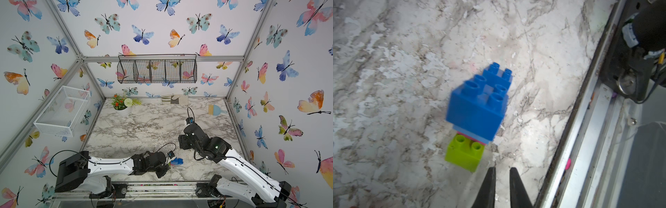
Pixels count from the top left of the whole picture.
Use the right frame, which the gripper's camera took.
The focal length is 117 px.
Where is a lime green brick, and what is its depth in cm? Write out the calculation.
Location: (463, 156)
Edges: (448, 145), (480, 159)
Size in the image = √((480 - 448)² + (159 - 145)²) = 35 px
True size ≈ 3.1 cm
Distance from the camera = focal length × true size / size in the image = 117 × 3.1 / 35 = 10.4 cm
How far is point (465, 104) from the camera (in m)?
0.065
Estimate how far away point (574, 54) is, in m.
0.185
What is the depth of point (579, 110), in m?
0.166
